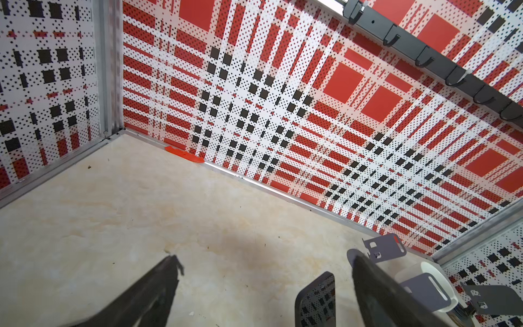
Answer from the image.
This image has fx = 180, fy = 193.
lateral correction for the phone located at (315, 297): right
